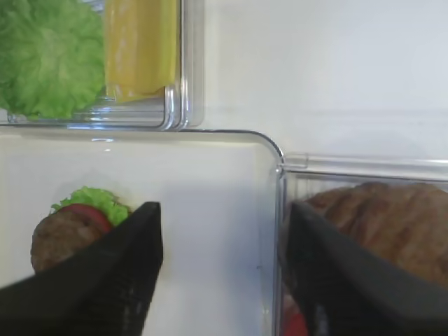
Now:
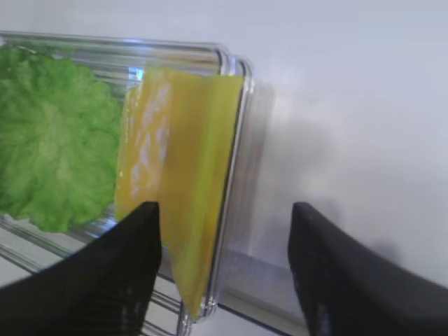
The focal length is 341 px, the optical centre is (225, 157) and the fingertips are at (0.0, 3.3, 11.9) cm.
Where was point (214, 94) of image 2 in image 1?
out of view
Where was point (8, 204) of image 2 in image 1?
[22, 105]
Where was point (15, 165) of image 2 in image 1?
[24, 76]
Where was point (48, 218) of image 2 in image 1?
[56, 110]
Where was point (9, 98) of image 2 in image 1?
[15, 25]
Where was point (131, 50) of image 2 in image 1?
out of view
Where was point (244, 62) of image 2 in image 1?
out of view
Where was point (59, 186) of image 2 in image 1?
[61, 86]
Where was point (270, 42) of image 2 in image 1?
out of view
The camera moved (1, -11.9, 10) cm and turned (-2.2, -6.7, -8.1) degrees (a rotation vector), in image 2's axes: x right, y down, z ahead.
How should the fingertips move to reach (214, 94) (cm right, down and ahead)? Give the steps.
In image 1: out of view, so can't triangulate
Depth by eye ≈ 13.7 cm
Right of the camera = (x − centre x) × depth ÷ focal length = (214 − 225) × 13.7 ÷ 341 = -0.4 cm
Down from the camera = (y − centre y) × depth ÷ focal length = (94 − 157) × 13.7 ÷ 341 = -2.5 cm
Offset = (right, down, depth) − fingertips = (-0.4, -2.5, 13.7) − (0.0, 3.3, 11.9) = (-0.4, -5.8, 1.8) cm
Would the fingertips close on that exact spot? no
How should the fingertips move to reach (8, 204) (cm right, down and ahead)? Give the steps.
In image 1: (22, 105)
Lens distortion: small
Corrected for the turn = (22, 105) rotated by (2.2, 6.7, 8.1) degrees = (81, 71)
Shift in y = 71 − 204 = -133 px
Pixels from centre = 71 − 157 = -86 px
Depth = (focal length × move down − pixels from centre × move ahead) ÷ shift = (341 × (-11.9) − (-86) × 10) ÷ (-133) = (-4057.9 − (-860)) ÷ (-133) = -3197.9 ÷ (-133) = 24.0 cm
Right of the camera = (x − centre x) × depth ÷ focal length = (8 − 225) × 24.0 ÷ 341 = -15.3 cm
Down from the camera = (y − centre y) × depth ÷ focal length = (204 − 157) × 24.0 ÷ 341 = 3.3 cm
Offset = (right, down, depth) − fingertips = (-15.3, 3.3, 24.0) − (0.0, 3.3, 11.9) = (-15.3, 0.0, 12.1) cm
Would the fingertips close on that exact spot? no
